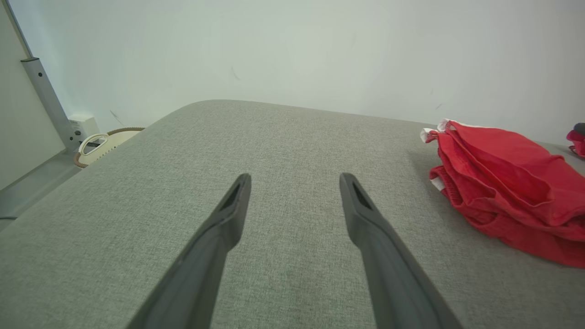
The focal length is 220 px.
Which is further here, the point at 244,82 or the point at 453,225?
the point at 244,82

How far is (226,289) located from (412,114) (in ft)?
2.05

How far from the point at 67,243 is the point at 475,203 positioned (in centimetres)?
35.4

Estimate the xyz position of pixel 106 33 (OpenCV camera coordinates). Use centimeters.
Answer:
(-52.0, -39.2, 59.1)

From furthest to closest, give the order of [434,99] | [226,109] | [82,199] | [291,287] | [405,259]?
[434,99] > [226,109] > [82,199] > [291,287] > [405,259]

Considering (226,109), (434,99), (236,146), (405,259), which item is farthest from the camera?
(434,99)

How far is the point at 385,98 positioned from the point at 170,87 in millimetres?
612

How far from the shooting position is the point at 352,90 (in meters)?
0.59

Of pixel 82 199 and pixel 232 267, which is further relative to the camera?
pixel 82 199

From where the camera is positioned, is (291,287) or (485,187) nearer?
(291,287)

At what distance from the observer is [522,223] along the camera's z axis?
18.0cm

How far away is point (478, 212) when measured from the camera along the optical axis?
189 mm

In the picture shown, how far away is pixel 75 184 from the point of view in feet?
0.80

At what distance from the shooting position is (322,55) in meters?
0.56

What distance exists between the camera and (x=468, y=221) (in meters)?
0.20

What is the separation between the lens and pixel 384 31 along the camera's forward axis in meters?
0.51

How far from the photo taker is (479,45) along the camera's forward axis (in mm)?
493

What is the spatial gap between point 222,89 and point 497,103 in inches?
29.03

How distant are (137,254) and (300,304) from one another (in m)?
0.14

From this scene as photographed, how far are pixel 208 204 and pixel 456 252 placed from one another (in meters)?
0.23

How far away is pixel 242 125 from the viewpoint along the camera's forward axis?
35.4cm

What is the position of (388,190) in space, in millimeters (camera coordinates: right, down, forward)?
(105, 20, 242)

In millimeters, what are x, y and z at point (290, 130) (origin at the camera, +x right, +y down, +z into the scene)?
(-2, -66, 346)
